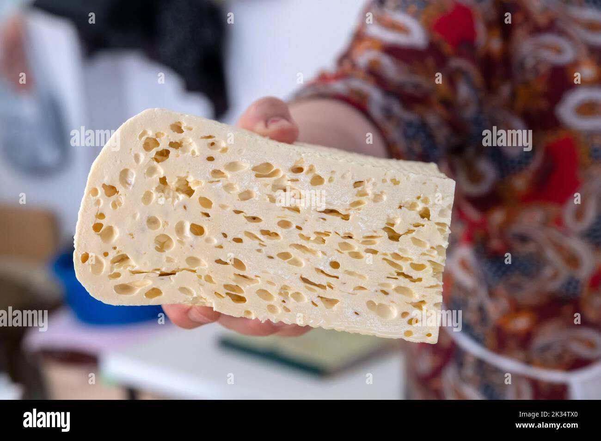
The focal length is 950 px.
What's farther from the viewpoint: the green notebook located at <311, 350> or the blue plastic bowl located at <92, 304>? The blue plastic bowl, by depth.
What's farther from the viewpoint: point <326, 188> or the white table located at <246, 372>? The white table located at <246, 372>, by depth.
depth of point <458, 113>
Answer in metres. 0.959 metres from the camera.
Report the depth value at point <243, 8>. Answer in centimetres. Around 161.2 centimetres.
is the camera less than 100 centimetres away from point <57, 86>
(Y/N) N
